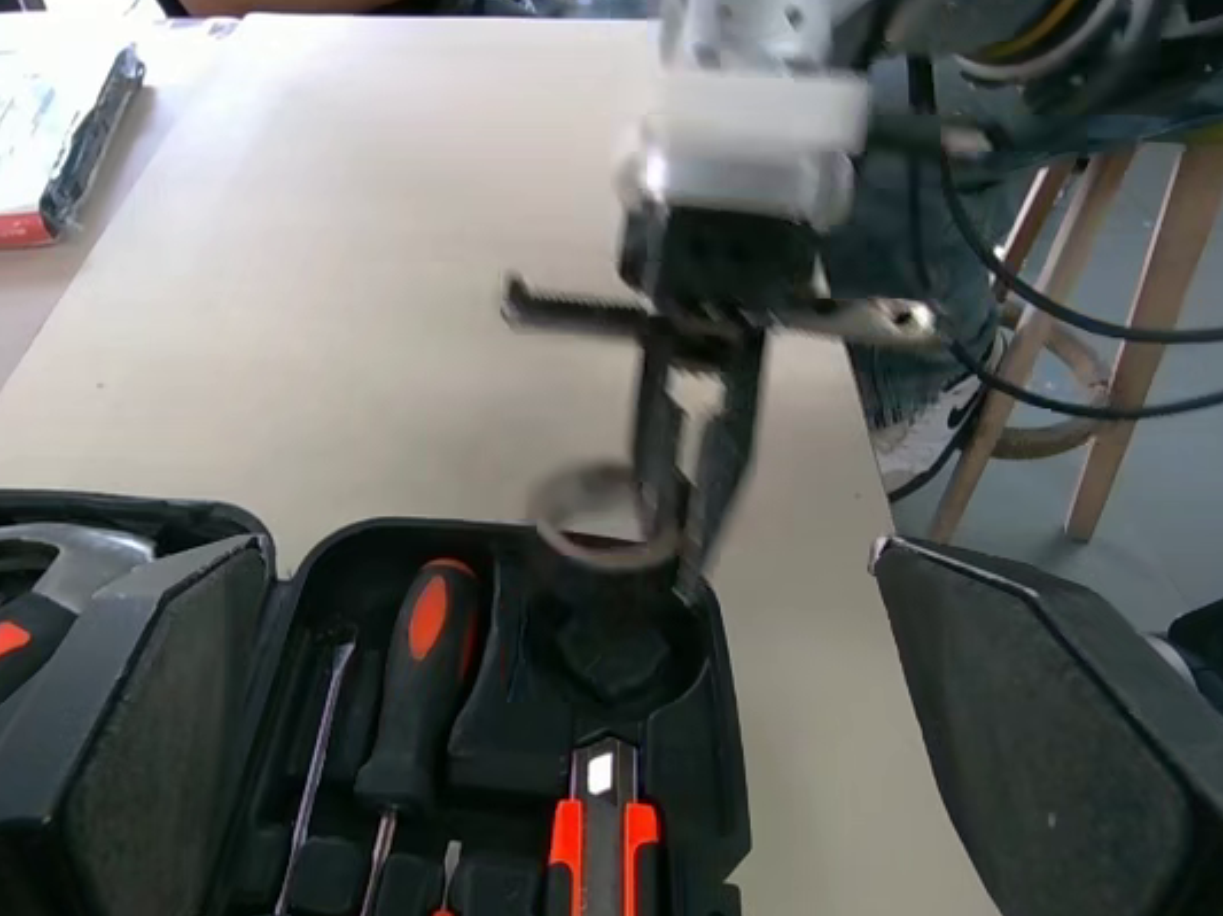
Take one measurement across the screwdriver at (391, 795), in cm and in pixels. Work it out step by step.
Real size ≈ 2.1 cm
Endpoints: (356, 787), (432, 806)
Size in pixels = sqrt((432 - 356)^2 + (806 - 787)^2) = 78 px
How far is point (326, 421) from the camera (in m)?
0.349
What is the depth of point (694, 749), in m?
0.254
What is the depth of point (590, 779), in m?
0.249
